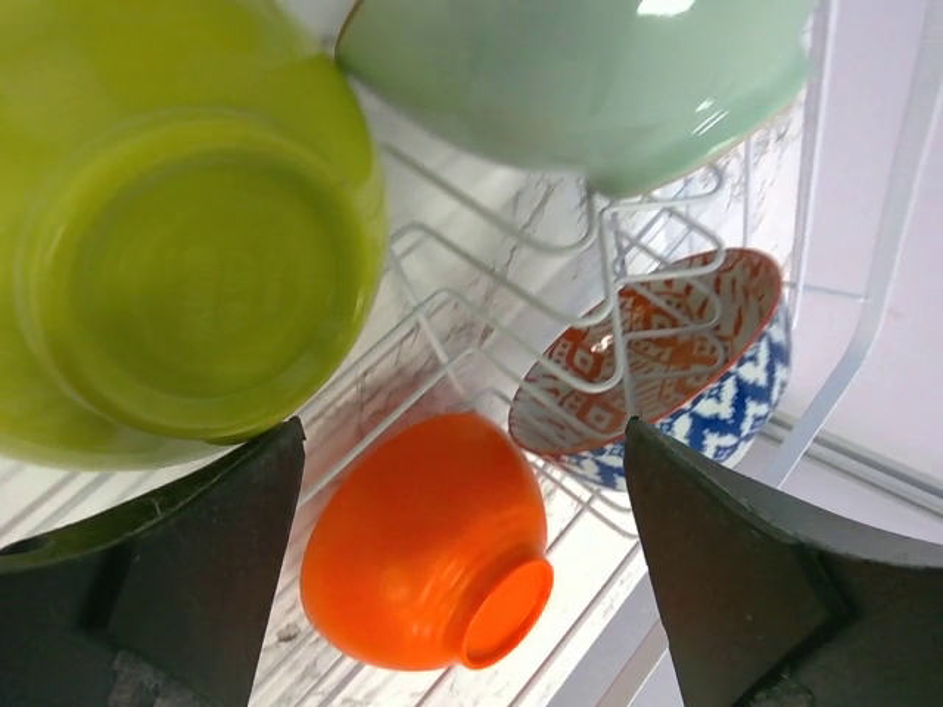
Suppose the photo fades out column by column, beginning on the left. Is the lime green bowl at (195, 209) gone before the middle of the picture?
yes
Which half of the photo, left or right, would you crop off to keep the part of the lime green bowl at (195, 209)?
right
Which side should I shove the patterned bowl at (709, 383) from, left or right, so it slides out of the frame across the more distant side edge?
right
